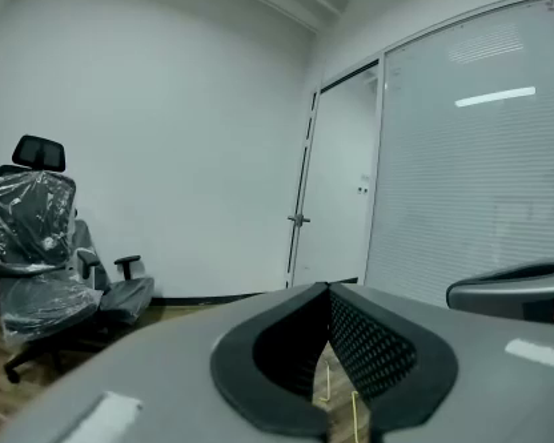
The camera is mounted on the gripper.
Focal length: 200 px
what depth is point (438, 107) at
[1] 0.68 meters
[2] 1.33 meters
[1] 0.68 meters

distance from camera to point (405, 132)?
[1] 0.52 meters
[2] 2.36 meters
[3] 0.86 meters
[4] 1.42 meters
[3] 0.86 meters

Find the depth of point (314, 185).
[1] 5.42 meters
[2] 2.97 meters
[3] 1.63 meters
[3] 1.63 meters

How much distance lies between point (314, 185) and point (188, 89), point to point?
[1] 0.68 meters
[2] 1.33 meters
[2] 1.33 meters

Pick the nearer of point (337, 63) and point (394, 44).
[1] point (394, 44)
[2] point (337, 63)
[1] point (394, 44)

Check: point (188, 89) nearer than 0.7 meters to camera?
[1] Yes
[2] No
[2] No

